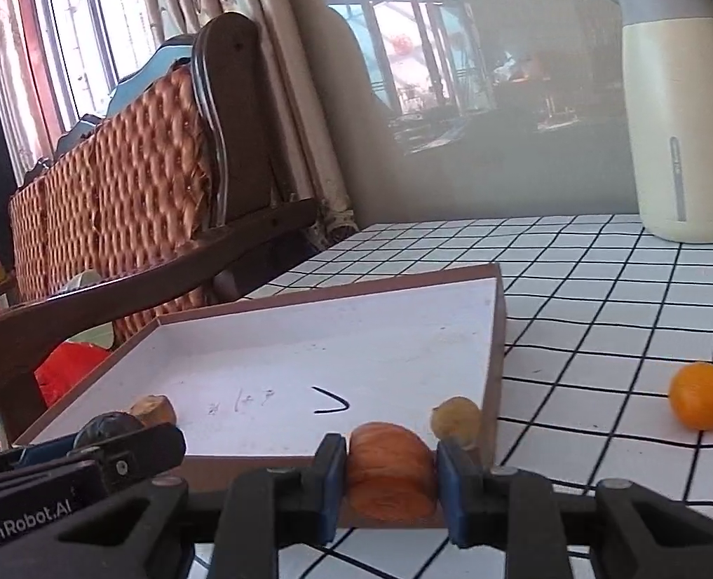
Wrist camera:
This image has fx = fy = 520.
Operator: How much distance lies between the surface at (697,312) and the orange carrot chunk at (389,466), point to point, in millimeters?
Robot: 307 millimeters
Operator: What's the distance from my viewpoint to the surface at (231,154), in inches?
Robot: 29.9 inches
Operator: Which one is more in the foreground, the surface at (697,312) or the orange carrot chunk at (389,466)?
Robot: the orange carrot chunk at (389,466)
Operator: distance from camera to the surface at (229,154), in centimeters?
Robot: 75.6 centimeters
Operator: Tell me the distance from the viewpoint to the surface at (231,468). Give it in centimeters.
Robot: 23.3 centimeters
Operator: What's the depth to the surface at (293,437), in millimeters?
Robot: 318 millimeters
